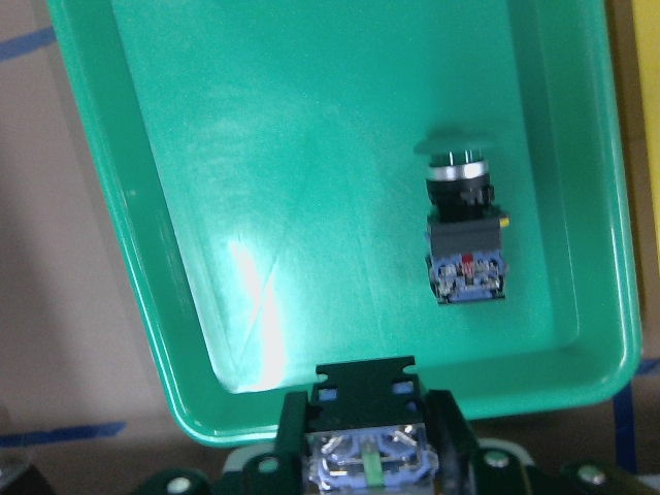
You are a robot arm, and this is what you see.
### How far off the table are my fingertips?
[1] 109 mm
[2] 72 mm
[1] 109 mm

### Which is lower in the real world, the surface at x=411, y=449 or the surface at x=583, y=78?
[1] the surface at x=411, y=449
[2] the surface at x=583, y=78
[2] the surface at x=583, y=78

